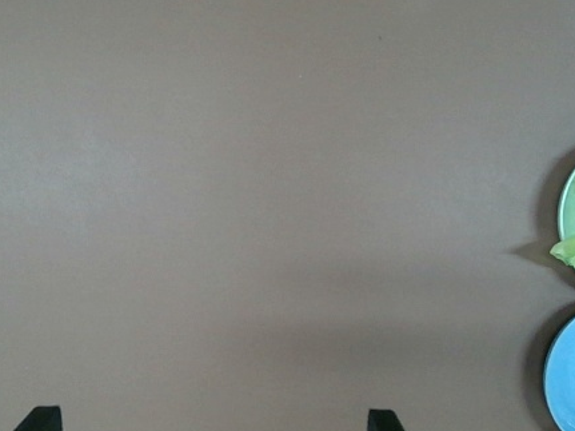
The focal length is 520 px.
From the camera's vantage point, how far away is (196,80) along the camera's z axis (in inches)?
23.84

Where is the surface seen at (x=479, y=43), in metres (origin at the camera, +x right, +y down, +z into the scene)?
(0.230, -0.206, 0.651)

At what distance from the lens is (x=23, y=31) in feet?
1.900

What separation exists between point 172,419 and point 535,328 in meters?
0.462

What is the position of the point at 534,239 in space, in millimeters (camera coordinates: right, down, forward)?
(304, 31, 661)

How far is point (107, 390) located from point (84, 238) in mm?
183

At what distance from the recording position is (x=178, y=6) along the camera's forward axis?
23.73 inches

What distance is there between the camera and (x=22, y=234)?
0.578 m

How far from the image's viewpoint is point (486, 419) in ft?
2.140

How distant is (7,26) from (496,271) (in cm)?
65.0

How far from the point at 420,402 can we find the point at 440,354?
65 millimetres

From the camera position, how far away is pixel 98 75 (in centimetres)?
59.0

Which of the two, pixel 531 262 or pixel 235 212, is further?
pixel 531 262

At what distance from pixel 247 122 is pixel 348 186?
142 mm

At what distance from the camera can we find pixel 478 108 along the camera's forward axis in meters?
0.651

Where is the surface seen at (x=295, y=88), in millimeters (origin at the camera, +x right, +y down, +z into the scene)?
(8, -149, 621)

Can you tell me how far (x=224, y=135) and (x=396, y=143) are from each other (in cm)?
20.6

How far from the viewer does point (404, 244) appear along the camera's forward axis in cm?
63.8

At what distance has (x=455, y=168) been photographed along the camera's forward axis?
0.647 m

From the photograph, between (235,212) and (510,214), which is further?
(510,214)

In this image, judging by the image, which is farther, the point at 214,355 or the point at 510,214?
the point at 510,214
